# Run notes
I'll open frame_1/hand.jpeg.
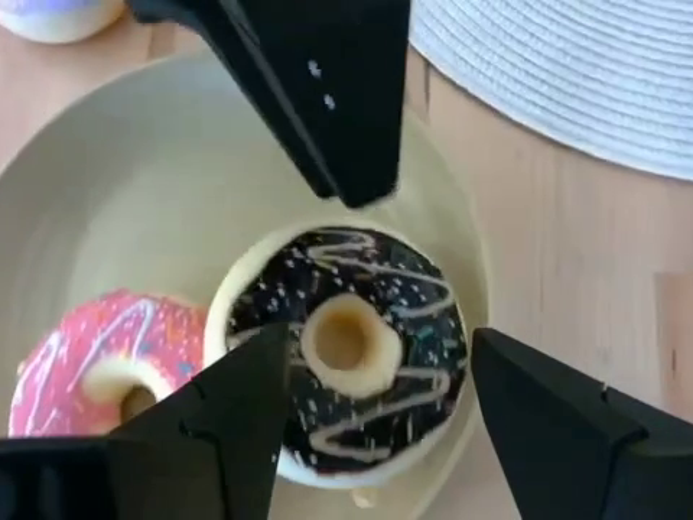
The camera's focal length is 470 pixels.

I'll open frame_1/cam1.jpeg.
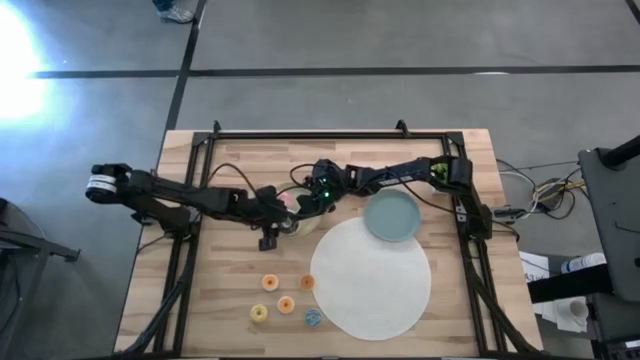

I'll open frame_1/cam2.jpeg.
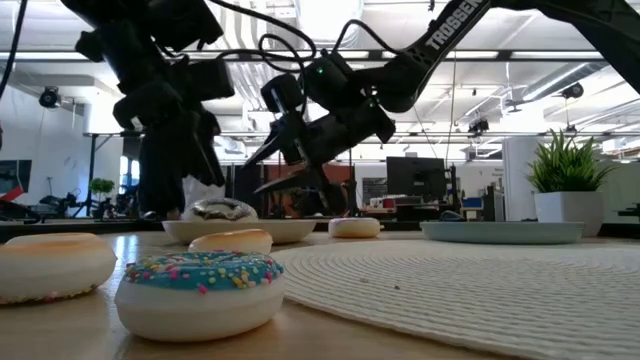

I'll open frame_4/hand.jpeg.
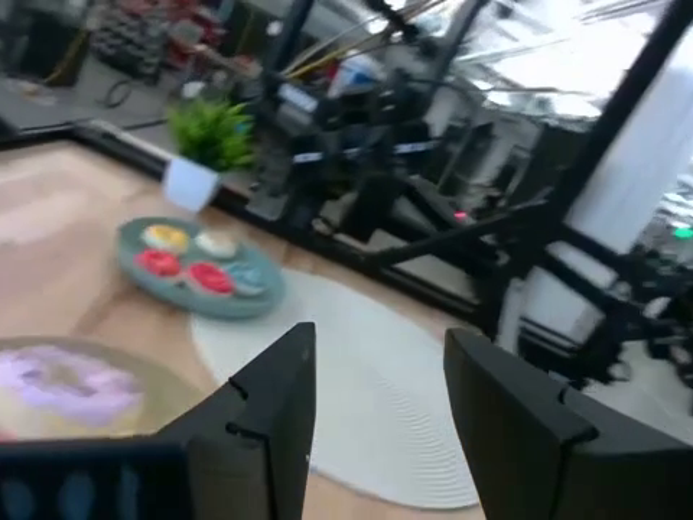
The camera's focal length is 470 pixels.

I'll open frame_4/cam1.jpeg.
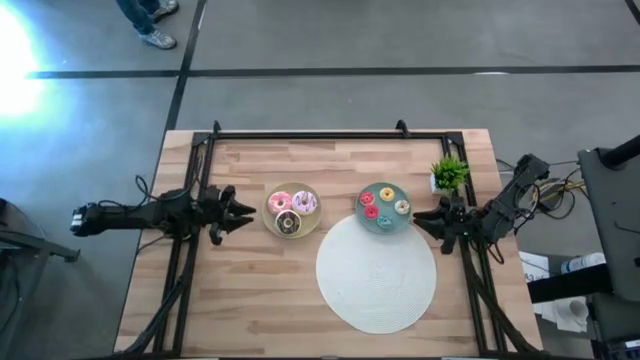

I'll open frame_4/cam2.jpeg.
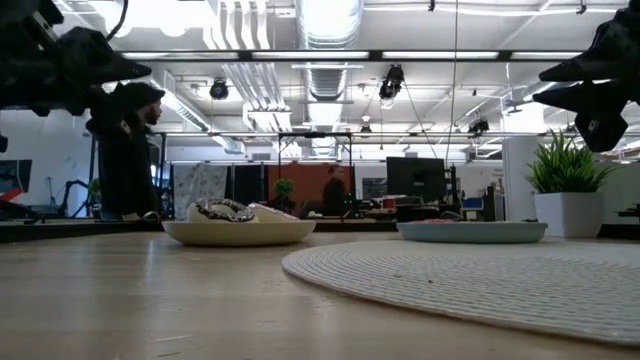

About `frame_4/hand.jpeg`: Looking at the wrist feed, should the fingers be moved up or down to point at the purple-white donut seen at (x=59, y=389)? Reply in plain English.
The answer is down.
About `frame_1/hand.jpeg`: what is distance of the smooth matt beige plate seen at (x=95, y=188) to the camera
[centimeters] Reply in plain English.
It's 19.5 centimeters away.
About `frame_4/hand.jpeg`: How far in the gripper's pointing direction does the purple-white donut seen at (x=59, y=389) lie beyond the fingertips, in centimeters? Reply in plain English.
It's 9.0 centimeters.
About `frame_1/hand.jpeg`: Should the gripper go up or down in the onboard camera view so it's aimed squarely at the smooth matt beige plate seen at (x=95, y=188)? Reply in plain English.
The gripper should go up.
